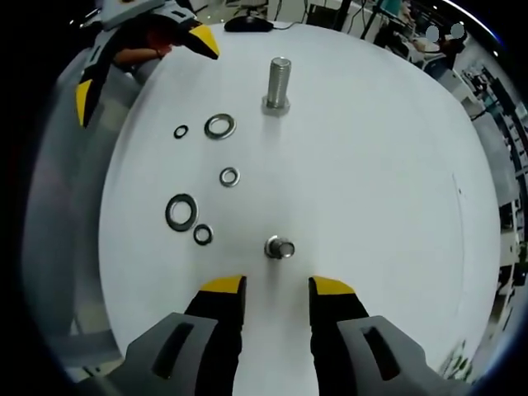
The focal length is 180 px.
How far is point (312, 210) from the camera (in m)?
0.156
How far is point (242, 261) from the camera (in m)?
0.142
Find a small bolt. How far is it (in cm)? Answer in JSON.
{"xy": [279, 247], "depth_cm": 14.3}
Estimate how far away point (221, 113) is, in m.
0.175
